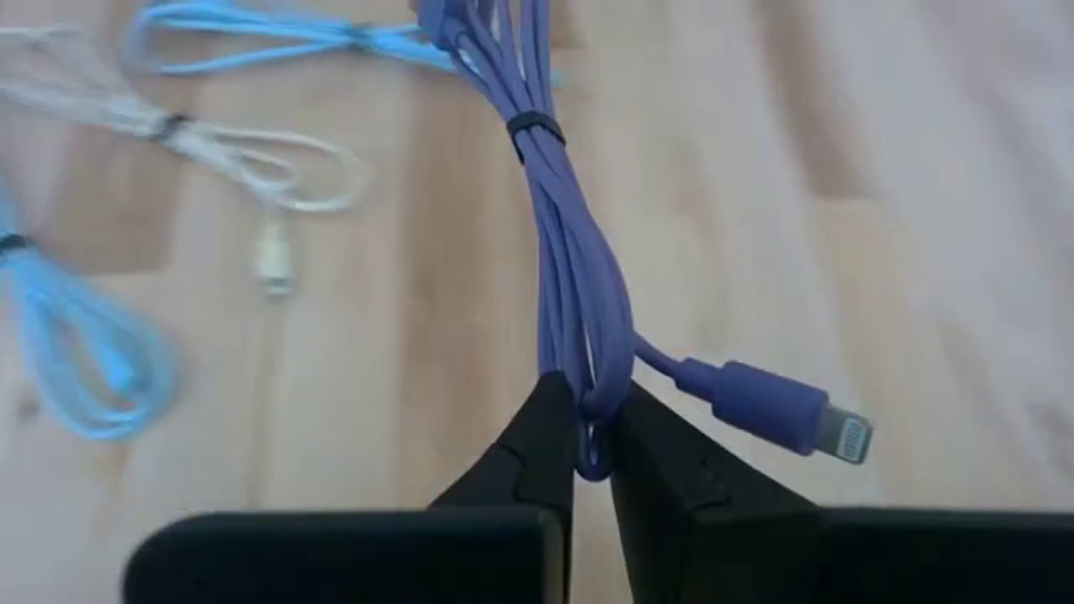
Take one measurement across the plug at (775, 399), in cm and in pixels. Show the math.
Physical size ≈ 1.2 cm
Endpoints: (761, 436), (785, 377)
Size in pixels = √((785 - 761)² + (436 - 377)²) = 64 px
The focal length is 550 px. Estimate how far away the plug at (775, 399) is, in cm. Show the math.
Depth = focal length · physical size / size in pixels = 550 · 1.2 / 64 = 10.3 cm
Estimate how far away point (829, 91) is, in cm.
26.6
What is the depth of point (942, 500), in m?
0.199
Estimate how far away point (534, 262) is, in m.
0.218
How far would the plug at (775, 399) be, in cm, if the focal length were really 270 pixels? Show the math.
Depth = focal length · physical size / size in pixels = 270 · 1.2 / 64 = 5.1 cm
